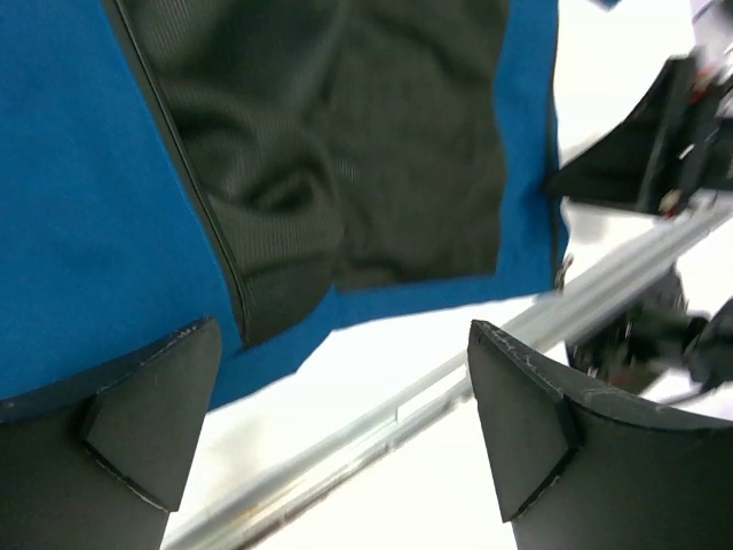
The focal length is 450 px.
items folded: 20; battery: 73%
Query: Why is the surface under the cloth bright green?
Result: The surface isn't green; it's white.
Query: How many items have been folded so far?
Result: So far, 20 items have been folded.
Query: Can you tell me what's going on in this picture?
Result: Two dark gripper fingers are held open near a blue and dark olive-grey piece of fabric lying on a white surface, with blurry dark equipment off to the right.
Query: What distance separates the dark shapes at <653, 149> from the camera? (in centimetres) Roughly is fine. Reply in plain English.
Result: About 29 cm.
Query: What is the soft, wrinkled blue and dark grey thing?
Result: A piece of fabric
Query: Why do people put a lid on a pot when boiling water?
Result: A lid traps heat, so the water boils faster.
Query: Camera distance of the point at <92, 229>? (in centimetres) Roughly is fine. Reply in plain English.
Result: Roughly 18 cm from the viewpoint.
